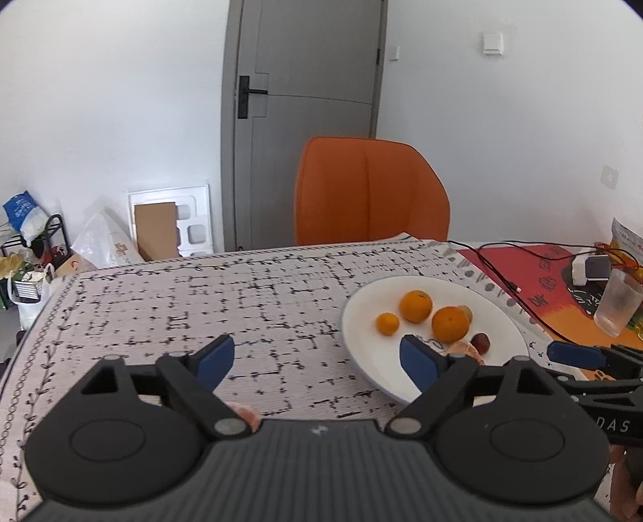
Give me the depth of the plate at <362, 321>. Use a full sentence. Answer: The estimated depth of the plate at <362, 321> from the camera is 0.307m.
Point <391, 108> closer than point <455, 141>? (yes/no) Answer: No.
I want to know how far point <101, 89> is from the camera. Use a full sentence. Answer: Looking through the camera, point <101, 89> is about 1.023m away.
What distance separates point <465, 351> from the camera? Use a full sentence. Answer: From the viewpoint of this photo, point <465, 351> is 0.272m away.
